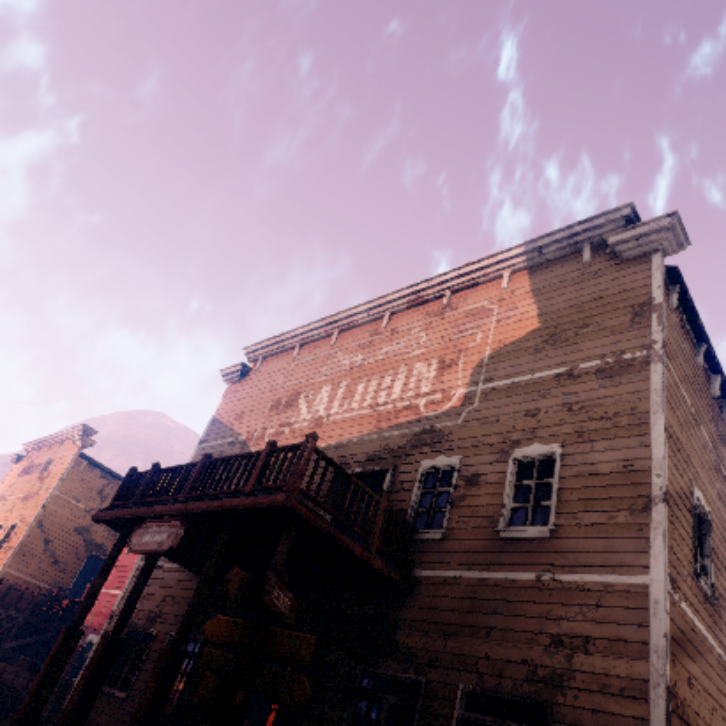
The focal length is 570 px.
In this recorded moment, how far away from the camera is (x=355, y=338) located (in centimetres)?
1632

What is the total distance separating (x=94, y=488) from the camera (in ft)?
96.5

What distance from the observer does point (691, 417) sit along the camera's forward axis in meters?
10.3

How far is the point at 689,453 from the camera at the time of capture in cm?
963

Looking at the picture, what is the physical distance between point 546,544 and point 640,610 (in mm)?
1646

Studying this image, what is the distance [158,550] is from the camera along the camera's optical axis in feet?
30.1

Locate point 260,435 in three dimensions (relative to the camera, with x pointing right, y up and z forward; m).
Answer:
(-2.95, -2.14, 16.28)

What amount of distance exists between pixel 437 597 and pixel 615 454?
146 inches

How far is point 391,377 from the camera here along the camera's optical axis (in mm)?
14014

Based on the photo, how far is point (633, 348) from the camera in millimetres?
9935

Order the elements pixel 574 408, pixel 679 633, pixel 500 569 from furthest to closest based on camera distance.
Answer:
pixel 574 408
pixel 500 569
pixel 679 633

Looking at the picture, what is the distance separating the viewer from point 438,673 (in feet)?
27.2

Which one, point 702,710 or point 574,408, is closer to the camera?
point 702,710

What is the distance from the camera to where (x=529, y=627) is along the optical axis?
7879 millimetres

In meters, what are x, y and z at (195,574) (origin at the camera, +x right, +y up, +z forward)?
(-4.21, -5.36, 13.93)

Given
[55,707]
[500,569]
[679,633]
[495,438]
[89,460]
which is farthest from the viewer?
[89,460]

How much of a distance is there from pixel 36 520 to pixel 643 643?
92.6 feet

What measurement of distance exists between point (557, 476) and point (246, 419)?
10.7m

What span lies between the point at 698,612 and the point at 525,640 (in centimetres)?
269

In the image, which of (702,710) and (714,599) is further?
(714,599)

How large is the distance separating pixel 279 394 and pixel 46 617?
17.5 metres

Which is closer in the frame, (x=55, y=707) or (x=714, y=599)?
(x=714, y=599)

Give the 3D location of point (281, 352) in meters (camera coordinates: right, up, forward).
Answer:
(-2.69, 0.30, 18.90)
